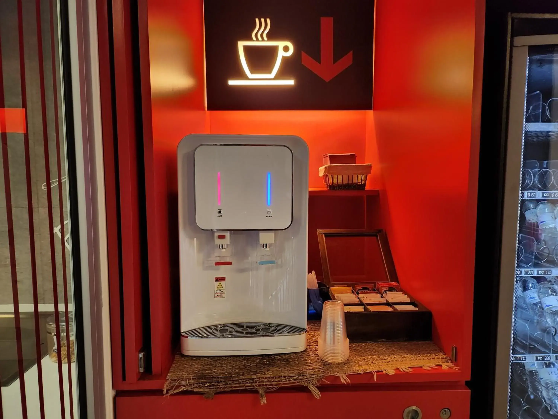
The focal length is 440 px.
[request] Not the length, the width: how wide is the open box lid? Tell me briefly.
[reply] Measured across, the open box lid comes to 22.6 centimeters.
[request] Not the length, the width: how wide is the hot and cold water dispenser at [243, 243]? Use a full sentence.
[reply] Measured across, the hot and cold water dispenser at [243, 243] comes to 27.3 centimeters.
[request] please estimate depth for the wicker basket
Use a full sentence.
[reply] The distance from the camera to the wicker basket is 129.2 centimeters.
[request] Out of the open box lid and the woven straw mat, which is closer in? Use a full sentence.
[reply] Of the open box lid and the woven straw mat, nearest the camera position is the woven straw mat.
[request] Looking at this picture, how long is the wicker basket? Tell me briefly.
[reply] At its longest, the wicker basket measures roughly 14.5 centimeters.
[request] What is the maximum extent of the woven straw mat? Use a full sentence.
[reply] Measured along its longest side, the woven straw mat is about 57.8 centimeters.
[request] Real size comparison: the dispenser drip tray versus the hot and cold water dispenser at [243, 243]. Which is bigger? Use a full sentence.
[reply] Setting the dispenser drip tray against the hot and cold water dispenser at [243, 243], the bigger one is the hot and cold water dispenser.
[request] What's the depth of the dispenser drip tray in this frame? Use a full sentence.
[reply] The camera sees the dispenser drip tray at a depth of 97.2 centimeters.
